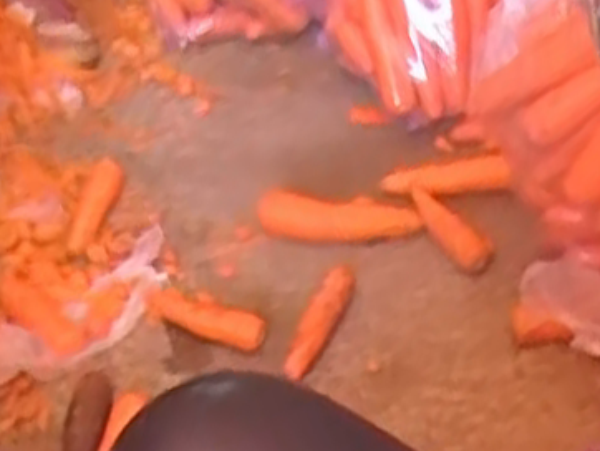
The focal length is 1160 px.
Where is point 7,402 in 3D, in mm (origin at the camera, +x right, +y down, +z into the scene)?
(-284, 171, 1122)

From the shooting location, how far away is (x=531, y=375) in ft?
3.789

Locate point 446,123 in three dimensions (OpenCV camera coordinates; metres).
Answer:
(0.200, -0.138, 1.592)

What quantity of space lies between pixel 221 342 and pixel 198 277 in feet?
0.428

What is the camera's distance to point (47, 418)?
1.119 meters

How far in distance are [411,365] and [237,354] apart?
181 mm

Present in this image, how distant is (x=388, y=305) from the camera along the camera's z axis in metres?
1.248

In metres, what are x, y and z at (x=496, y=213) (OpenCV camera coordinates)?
(0.226, -0.014, 1.340)

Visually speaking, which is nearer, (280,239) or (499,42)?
(499,42)

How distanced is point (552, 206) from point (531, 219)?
0.412 feet

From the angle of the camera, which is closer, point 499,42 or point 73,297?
point 499,42

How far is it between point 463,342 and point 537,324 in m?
0.117

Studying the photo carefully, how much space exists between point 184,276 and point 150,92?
55.7cm

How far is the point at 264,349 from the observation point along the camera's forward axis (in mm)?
1215

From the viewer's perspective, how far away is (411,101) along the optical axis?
1.577m

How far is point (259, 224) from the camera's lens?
1.372 meters

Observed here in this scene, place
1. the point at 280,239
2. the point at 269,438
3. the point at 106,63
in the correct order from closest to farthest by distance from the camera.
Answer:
the point at 269,438
the point at 280,239
the point at 106,63

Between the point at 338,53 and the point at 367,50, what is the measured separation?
4.6 cm

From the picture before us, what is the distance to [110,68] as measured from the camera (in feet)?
5.937

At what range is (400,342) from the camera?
3.995ft

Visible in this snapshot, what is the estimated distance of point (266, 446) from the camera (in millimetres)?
489

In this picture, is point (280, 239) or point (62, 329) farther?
point (280, 239)

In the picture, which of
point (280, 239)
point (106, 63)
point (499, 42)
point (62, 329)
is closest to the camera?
point (499, 42)
